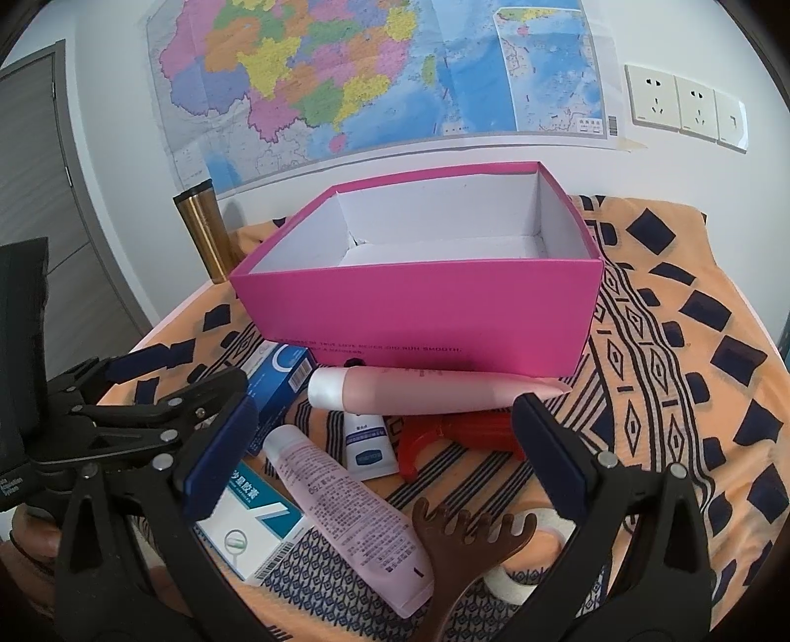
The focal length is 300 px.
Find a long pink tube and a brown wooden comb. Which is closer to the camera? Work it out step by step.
Long pink tube: at (435, 392), depth ≈ 17.8 cm
Brown wooden comb: at (471, 547), depth ≈ 11.4 cm
Depths: 11.4 < 17.8
Closer: brown wooden comb
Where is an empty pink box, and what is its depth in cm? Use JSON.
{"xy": [420, 316], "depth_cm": 20.7}
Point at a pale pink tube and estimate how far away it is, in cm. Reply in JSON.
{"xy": [345, 499], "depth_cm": 14.9}
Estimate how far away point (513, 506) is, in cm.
14.0
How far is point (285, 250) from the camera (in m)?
0.326
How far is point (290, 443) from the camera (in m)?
0.180
